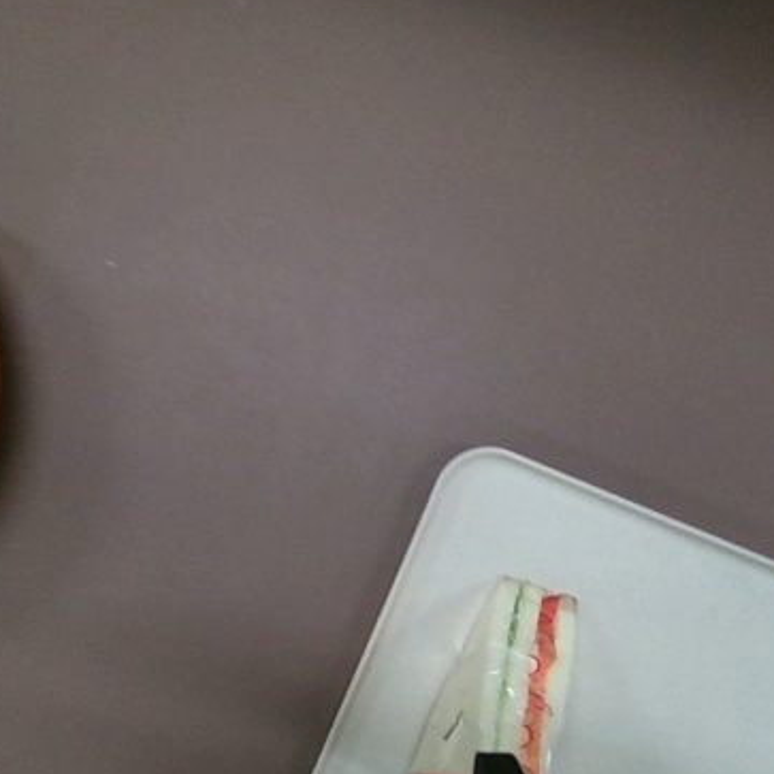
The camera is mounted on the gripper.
Is the sandwich near x=504, y=689 at a distance of less than 60cm from the tips of the gripper fingers?
(1) Yes
(2) No
Answer: (1) Yes
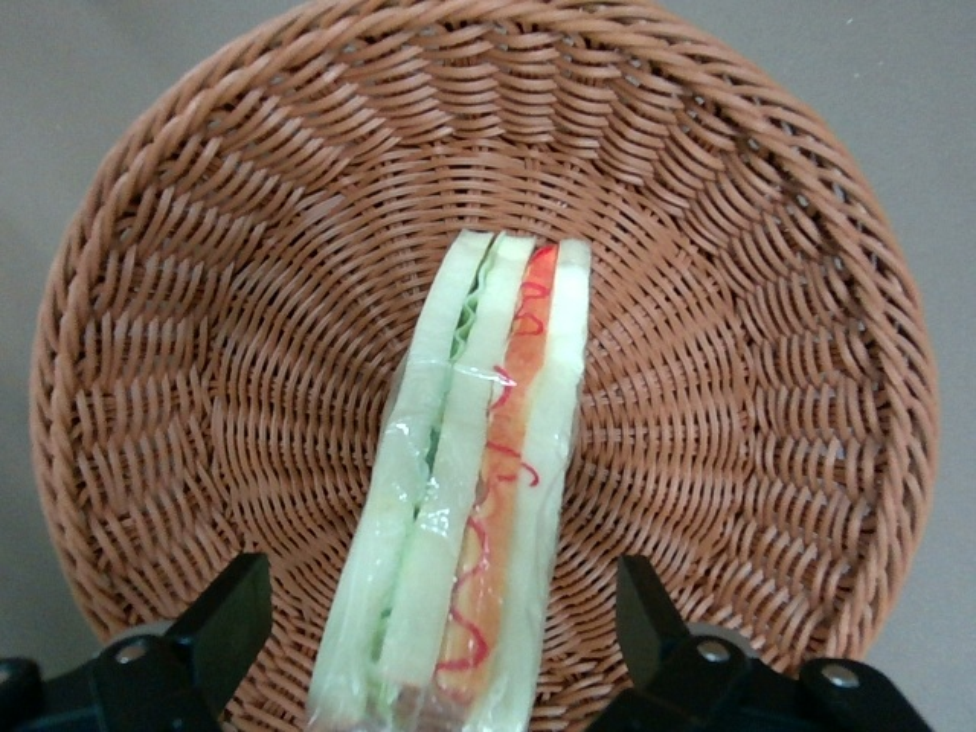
Is the sandwich near x=475, y=488 at a distance of less than 6.2cm from the tips of the gripper fingers?
(1) No
(2) Yes
Answer: (2) Yes
